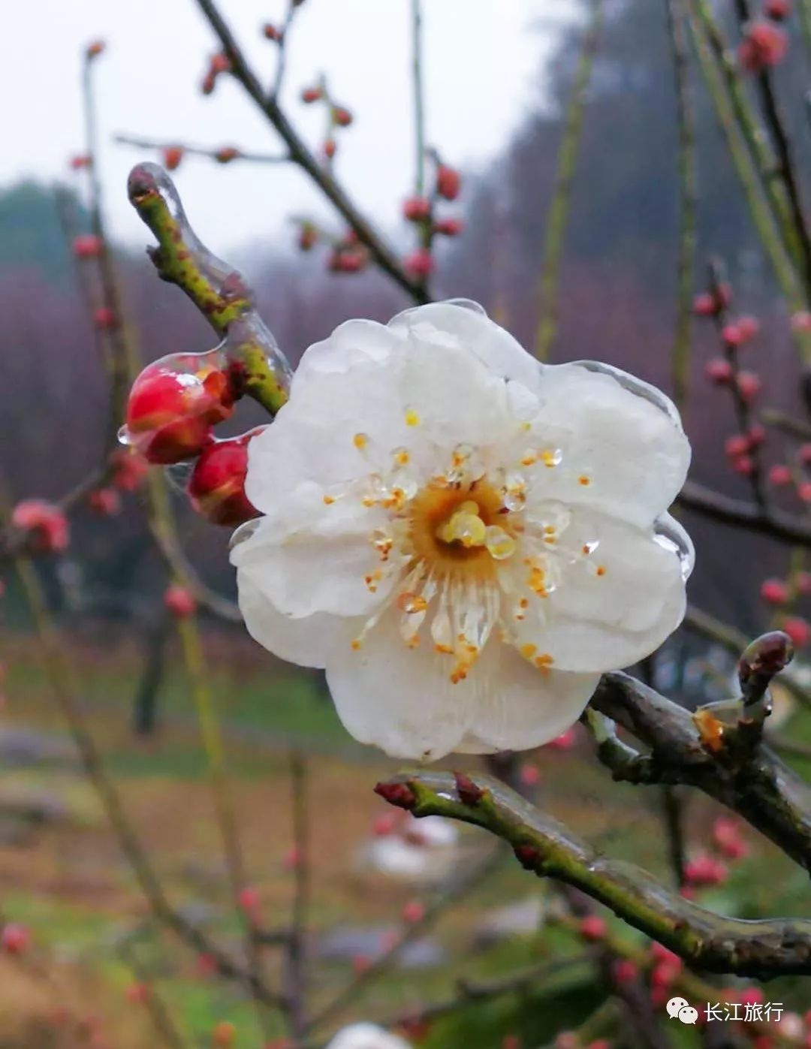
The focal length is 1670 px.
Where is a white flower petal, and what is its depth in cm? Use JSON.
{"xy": [444, 708], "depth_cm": 9.5}
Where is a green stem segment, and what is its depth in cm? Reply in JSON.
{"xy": [210, 287], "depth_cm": 9.6}
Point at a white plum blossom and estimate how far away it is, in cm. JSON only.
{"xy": [461, 531], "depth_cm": 9.5}
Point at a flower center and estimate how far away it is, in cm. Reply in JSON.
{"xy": [461, 528], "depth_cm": 9.5}
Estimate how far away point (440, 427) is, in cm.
9.3
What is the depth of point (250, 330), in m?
0.095
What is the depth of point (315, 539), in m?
0.093
